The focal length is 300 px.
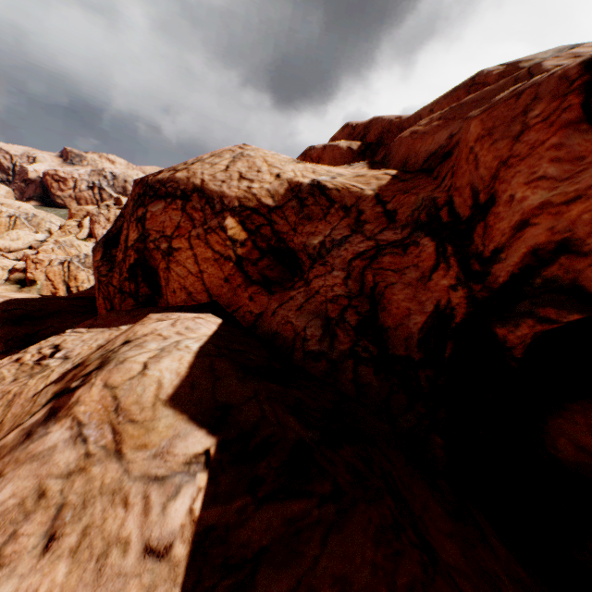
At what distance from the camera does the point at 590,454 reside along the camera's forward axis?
5824 mm

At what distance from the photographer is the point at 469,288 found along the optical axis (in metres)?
6.54

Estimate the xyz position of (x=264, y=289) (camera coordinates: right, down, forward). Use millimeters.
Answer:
(-1081, -204, 10023)

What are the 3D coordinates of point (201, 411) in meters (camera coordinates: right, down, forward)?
(-1.65, 2.01, 5.16)

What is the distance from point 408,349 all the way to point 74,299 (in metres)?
20.0

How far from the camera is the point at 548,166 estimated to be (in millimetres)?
5172

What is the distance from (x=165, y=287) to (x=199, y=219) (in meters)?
2.87

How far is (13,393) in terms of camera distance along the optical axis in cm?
684

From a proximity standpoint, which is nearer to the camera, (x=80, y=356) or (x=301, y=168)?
(x=80, y=356)

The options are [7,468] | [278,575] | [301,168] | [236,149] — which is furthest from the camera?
[236,149]

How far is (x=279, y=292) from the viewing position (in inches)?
389

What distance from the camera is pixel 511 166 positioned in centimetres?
565

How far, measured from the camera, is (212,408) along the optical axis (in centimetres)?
518

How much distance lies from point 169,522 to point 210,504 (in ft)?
1.75

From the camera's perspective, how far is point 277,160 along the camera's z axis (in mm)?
11914

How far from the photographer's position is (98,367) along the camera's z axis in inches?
253

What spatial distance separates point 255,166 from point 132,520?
10.9m

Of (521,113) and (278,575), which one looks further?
(521,113)

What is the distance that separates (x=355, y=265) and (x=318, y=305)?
1.60 m

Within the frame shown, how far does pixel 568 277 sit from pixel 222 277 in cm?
887

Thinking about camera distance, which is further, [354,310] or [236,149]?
[236,149]

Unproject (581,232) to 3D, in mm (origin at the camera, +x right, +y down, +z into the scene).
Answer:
(4711, -1046, 4887)

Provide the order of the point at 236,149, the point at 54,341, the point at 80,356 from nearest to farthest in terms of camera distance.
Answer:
the point at 80,356 < the point at 54,341 < the point at 236,149
